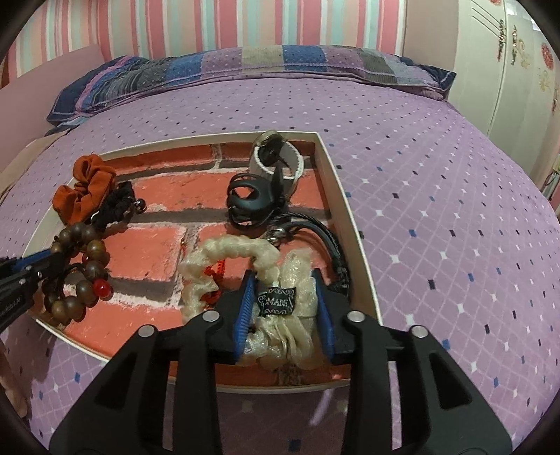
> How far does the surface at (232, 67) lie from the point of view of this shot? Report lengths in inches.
Roughly 26.2 in from the viewpoint.
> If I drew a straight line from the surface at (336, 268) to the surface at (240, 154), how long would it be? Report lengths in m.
Estimated: 0.177 m.
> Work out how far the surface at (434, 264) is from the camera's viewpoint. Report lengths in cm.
I'd estimate 14.5 cm.
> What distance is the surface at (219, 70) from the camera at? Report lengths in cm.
Roughly 66.9 cm.
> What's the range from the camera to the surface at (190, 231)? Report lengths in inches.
The camera is 6.8 in from the surface at (190, 231).
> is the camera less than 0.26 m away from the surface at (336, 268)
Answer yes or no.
Yes.
